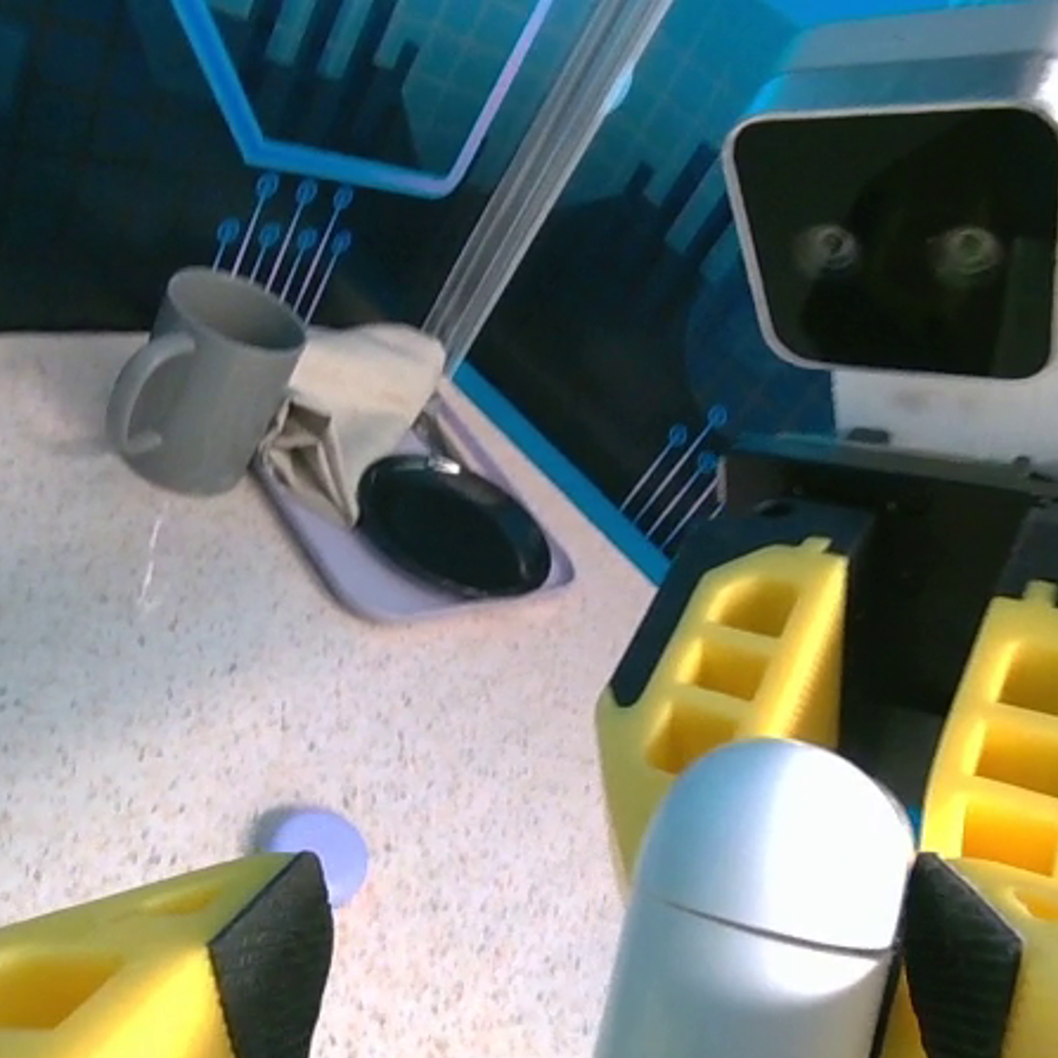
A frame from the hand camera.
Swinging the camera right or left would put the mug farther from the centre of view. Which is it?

right

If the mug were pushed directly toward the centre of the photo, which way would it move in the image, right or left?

right

